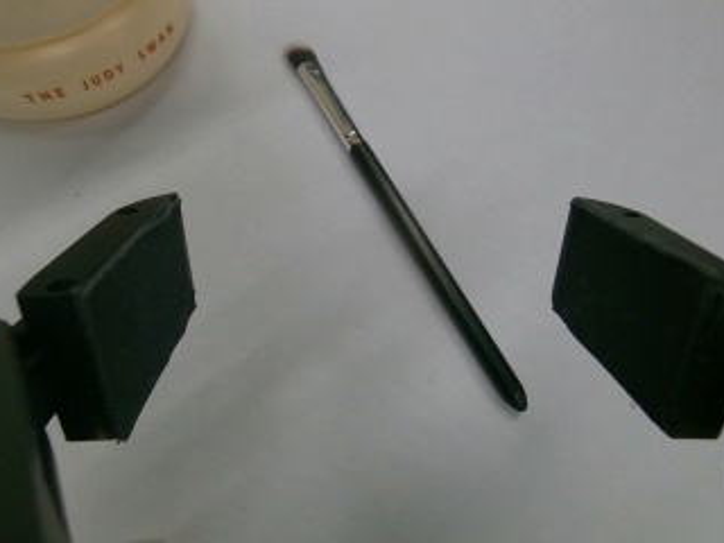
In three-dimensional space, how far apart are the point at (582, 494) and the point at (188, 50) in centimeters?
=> 20.7 centimetres.
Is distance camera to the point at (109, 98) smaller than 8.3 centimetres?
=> No.
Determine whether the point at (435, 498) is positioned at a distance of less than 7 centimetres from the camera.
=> No.
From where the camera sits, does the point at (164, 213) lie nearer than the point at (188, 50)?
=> Yes.
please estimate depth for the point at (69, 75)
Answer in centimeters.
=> 14.8 centimetres.
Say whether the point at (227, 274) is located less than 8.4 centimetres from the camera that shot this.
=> No.
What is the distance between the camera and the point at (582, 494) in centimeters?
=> 14.8 centimetres.
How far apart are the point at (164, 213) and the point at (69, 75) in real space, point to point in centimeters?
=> 9.2 centimetres.
